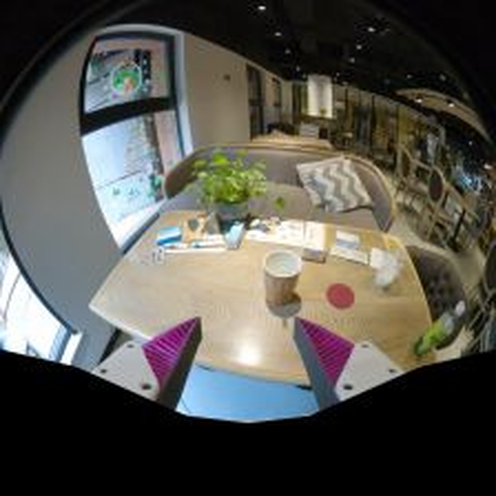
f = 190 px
Q: Roughly how long would you say the brown cup is?
A: My estimate is 13.7 cm.
Q: Okay, the striped cushion @ (304, 169) versus the potted plant @ (229, 184): which one's closer to the camera?
A: The potted plant is in front.
Q: Would you mind estimating how wide the brown cup is?
A: The brown cup: about 7.5 cm.
Q: What's the distance from my viewpoint to the brown cup?
A: Roughly 49.9 cm.
Q: Which is further into the scene, the zigzag cushion @ (339, 187) or the red coaster?
A: The zigzag cushion.
